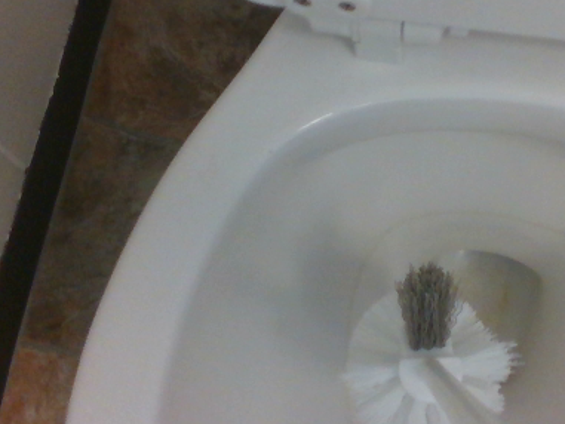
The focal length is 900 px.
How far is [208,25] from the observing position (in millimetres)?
764

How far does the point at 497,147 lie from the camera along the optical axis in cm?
46.5

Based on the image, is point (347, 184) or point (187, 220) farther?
point (347, 184)

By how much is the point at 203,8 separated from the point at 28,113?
7.40 inches

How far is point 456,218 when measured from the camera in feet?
1.794

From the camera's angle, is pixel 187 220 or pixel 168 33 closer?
pixel 187 220

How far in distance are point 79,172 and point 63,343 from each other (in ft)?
0.439

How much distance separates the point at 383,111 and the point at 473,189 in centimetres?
12.1

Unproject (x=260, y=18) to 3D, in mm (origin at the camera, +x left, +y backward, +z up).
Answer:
(19, -767, 166)

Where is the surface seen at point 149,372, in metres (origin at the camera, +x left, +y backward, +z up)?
(0.054, -0.376, -0.065)

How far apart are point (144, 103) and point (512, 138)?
379 millimetres

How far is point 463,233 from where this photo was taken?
1.851ft

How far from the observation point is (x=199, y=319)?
0.399 meters

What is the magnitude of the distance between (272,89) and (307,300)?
155 mm

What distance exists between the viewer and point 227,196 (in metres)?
0.389

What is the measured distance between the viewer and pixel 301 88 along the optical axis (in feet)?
1.314

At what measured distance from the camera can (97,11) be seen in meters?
0.731

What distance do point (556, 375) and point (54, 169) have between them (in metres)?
0.401

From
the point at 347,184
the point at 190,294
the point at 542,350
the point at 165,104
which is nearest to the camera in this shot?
the point at 190,294

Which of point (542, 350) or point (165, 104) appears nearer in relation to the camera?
point (542, 350)

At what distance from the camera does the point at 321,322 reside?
1.718ft

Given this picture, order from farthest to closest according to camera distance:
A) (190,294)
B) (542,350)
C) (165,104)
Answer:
(165,104) → (542,350) → (190,294)

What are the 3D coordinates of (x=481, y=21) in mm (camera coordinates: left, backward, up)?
(-80, -355, 77)
